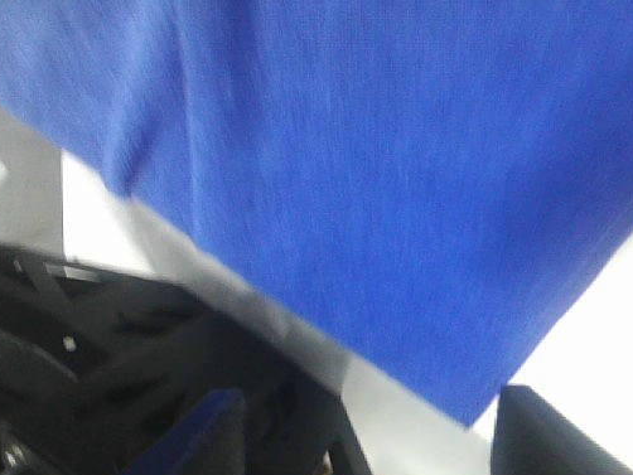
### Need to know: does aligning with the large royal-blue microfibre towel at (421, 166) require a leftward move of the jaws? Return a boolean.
false

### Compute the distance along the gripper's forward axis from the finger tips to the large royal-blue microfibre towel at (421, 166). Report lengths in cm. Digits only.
7.3

